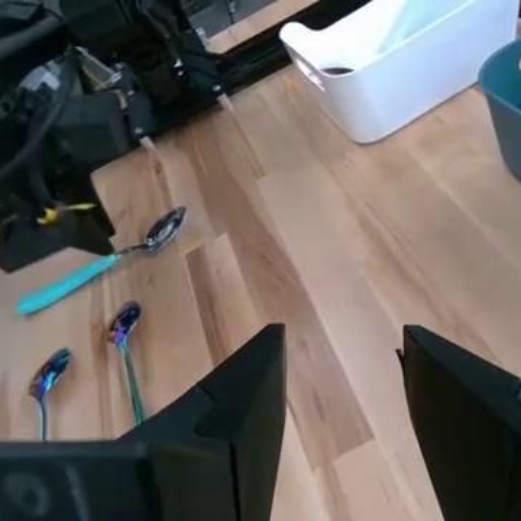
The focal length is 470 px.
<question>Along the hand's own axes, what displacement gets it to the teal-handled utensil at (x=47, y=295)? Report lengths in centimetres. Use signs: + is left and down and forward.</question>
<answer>[+26.3, +13.7, +31.6]</answer>
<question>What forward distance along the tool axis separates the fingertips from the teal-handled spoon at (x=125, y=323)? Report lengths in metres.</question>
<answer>0.256</answer>
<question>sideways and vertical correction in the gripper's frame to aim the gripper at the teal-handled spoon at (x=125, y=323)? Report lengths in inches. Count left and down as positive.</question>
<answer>[+6.4, +5.3]</answer>
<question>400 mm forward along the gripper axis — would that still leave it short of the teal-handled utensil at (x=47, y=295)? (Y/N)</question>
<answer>N</answer>
